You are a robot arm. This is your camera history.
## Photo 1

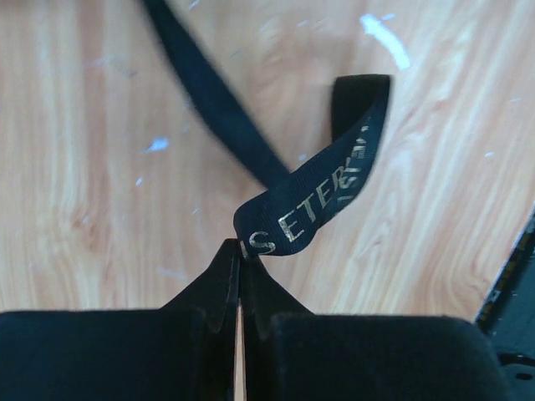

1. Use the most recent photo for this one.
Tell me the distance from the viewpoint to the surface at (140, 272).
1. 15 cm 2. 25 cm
2
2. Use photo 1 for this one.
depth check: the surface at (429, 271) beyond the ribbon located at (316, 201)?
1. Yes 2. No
1
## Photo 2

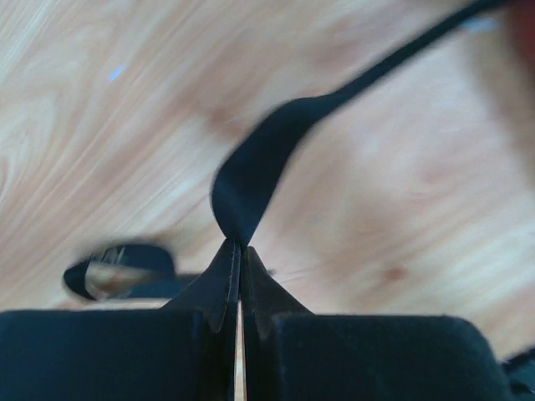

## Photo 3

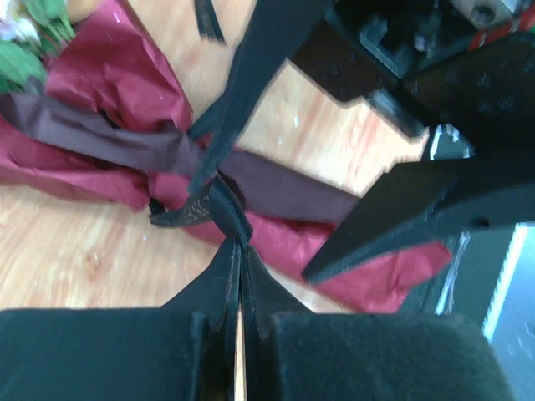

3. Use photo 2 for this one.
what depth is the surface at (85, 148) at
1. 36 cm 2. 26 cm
2
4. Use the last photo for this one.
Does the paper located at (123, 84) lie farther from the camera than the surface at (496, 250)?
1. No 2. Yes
1
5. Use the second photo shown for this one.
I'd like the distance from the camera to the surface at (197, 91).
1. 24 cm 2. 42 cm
1
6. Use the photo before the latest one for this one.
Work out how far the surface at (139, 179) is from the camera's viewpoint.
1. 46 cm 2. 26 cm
2
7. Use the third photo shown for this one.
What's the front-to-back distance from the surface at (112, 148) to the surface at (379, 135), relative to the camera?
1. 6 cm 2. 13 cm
2
